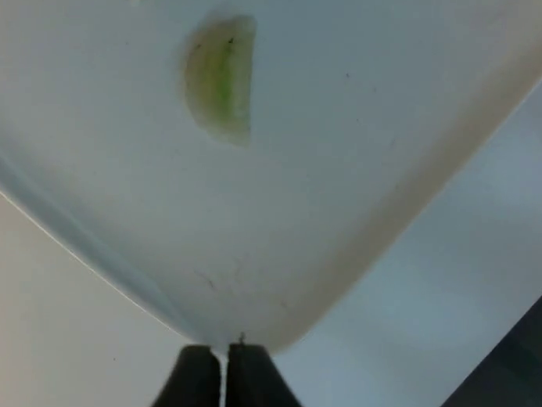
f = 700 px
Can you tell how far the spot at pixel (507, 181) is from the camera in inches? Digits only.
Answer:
13.3
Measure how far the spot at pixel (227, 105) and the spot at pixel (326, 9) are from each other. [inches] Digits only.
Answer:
2.3
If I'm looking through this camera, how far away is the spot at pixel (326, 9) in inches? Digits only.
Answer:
11.4
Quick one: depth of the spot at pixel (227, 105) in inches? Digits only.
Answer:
10.7
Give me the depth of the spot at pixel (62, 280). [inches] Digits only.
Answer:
10.4
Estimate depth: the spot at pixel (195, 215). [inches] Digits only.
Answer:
11.0
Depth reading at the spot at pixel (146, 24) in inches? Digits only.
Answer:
10.3
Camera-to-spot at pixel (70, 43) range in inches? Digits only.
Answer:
9.9
